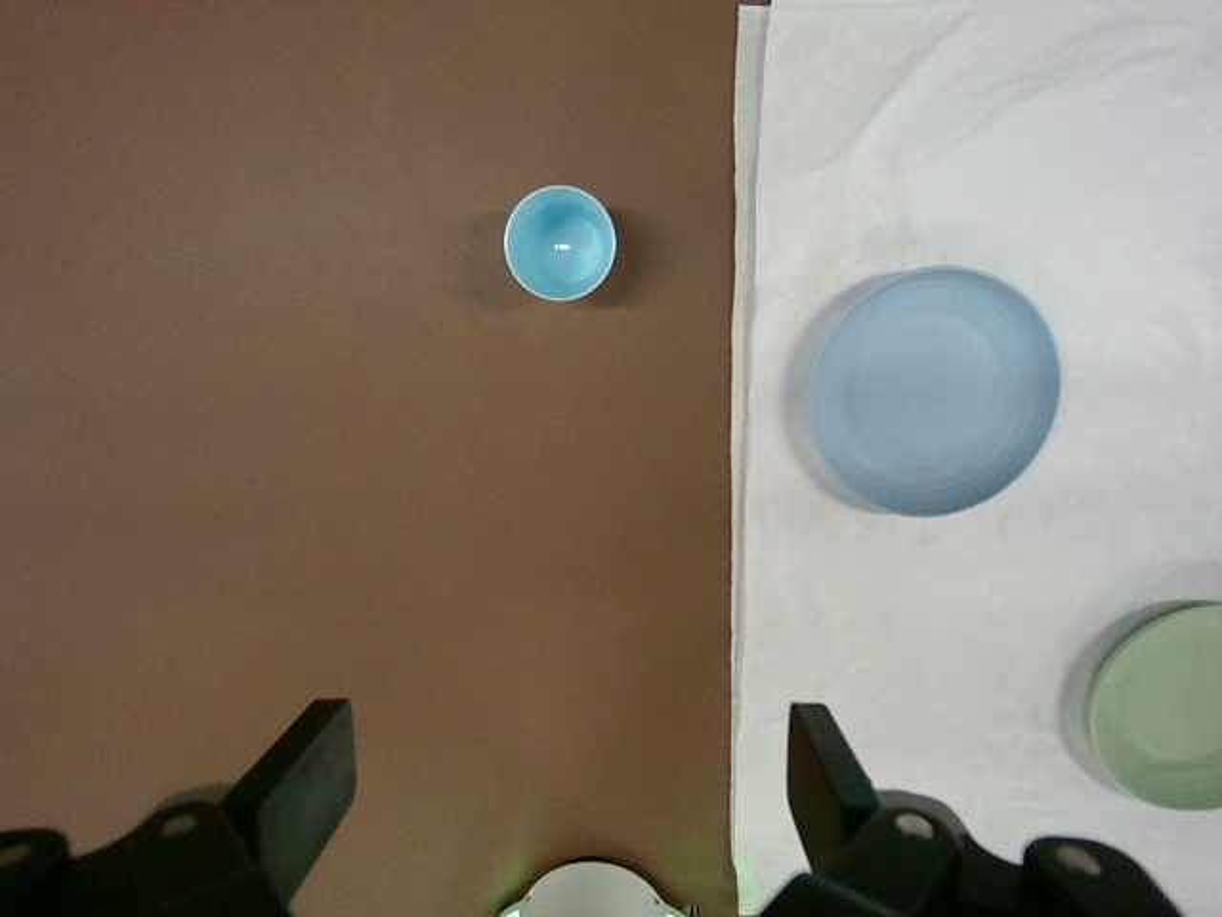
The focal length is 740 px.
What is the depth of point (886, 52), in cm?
54.4
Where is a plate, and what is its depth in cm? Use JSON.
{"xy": [936, 381], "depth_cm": 59.4}
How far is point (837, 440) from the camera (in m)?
0.601
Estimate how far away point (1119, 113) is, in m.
0.551
